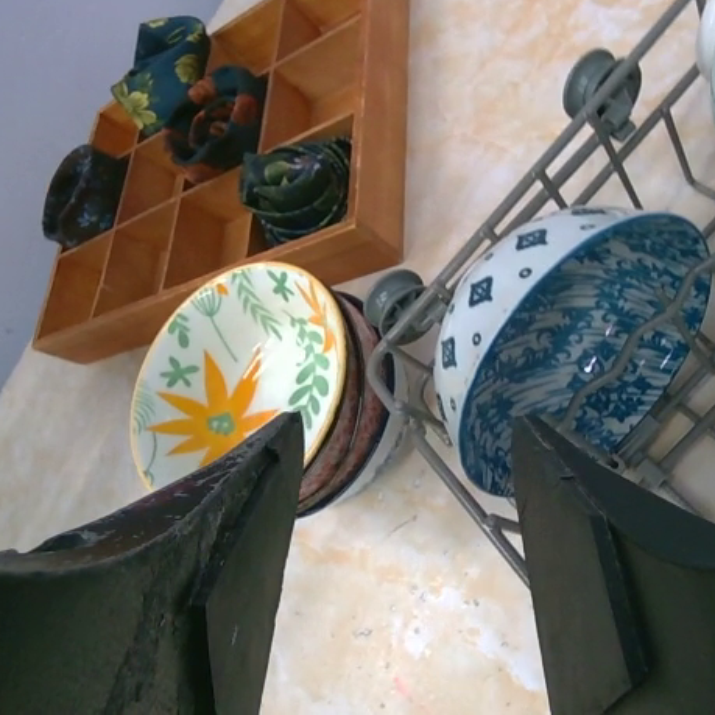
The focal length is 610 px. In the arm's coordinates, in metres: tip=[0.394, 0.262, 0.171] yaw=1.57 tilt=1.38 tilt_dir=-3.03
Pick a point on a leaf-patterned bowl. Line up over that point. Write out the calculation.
Leaf-patterned bowl: at (253, 349)
Spot straight below the gripper: (594, 528)
Gap right in the picture ≈ -0.151 m
Gap up in the picture ≈ 0.098 m
Picture right, in the arm's axes = (cos(yaw), sin(yaw)) = (cos(1.57), sin(1.57)) = (0.001, 1.000)
Picture up, in the arm's axes = (-sin(yaw), cos(yaw)) = (-1.000, 0.001)
Move = gap right × picture right + gap up × picture up = -0.151 × (0.001, 1.000) + 0.098 × (-1.000, 0.001) = (-0.098, -0.151) m
Goal = tip + move = (0.394, 0.262) + (-0.098, -0.151) = (0.296, 0.111) m
Distance to move = √((-0.098)² + (-0.151)²) = 0.180 m
Already lined up (within 0.02 m)? 0.180 ≥ 0.02, so no
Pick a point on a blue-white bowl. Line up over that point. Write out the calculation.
Blue-white bowl: at (542, 313)
Spot straight below the gripper: (594, 528)
Gap right in the picture ≈ 0.004 m
Gap up in the picture ≈ 0.081 m
Picture right, in the arm's axes = (cos(yaw), sin(yaw)) = (cos(1.57), sin(1.57)) = (0.001, 1.000)
Picture up, in the arm's axes = (-sin(yaw), cos(yaw)) = (-1.000, 0.001)
Move = gap right × picture right + gap up × picture up = 0.004 × (0.001, 1.000) + 0.081 × (-1.000, 0.001) = (-0.081, 0.004) m
Goal = tip + move = (0.394, 0.262) + (-0.081, 0.004) = (0.313, 0.266) m
Distance to move = √((-0.081)² + 0.004²) = 0.081 m
Already lined up (within 0.02 m)? 0.081 ≥ 0.02, so no
